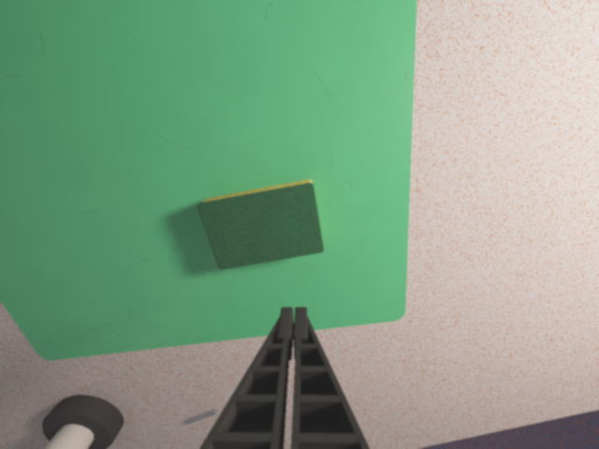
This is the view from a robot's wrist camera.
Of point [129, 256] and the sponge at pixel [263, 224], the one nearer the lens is the sponge at pixel [263, 224].
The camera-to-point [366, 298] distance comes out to 25.4 cm.
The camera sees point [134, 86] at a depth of 18.0 cm.
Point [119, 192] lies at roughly 20.9 cm from the camera.
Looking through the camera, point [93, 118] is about 18.8 cm away.
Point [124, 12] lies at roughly 16.5 cm from the camera.
